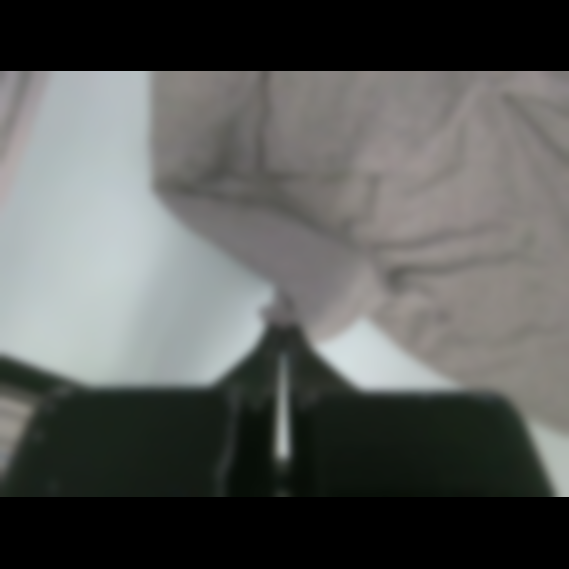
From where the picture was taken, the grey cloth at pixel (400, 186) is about 31 cm away.
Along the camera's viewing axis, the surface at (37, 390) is 34 cm out.
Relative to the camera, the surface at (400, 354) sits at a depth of 36 cm.
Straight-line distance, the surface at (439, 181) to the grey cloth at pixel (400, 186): 4 cm.
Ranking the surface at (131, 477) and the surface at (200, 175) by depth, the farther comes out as the surface at (200, 175).
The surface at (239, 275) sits 32 cm from the camera.
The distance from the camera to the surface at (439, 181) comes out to 32 cm.
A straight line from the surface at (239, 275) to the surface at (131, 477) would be 30 cm long.
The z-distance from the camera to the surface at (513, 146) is 31 cm.
